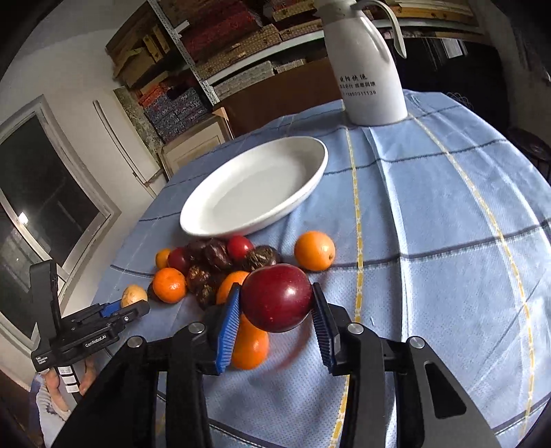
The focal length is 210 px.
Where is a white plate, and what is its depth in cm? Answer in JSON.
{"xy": [262, 184], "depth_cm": 35.2}
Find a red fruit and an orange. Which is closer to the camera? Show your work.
Red fruit: at (276, 294), depth: about 10.0 cm
Orange: at (314, 247), depth: about 18.5 cm
Comparison: 10.0 < 18.5
Closer to the camera: red fruit
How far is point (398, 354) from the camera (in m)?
0.062
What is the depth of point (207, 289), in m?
0.214
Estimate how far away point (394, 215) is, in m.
0.200
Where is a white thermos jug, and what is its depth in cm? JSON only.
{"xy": [362, 62], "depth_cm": 27.4}
